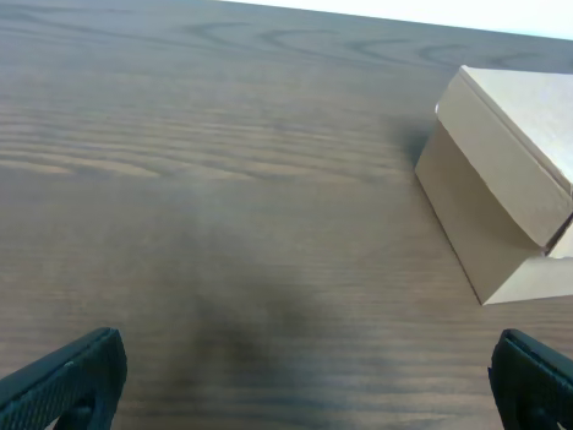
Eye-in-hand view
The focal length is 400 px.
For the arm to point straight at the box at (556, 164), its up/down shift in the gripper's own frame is 0.4 cm up.
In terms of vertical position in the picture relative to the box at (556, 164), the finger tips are further down.
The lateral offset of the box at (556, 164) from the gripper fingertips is 12.9 cm right.
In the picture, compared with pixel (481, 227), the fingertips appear lower.
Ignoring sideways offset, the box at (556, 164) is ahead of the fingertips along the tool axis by 12.2 cm.
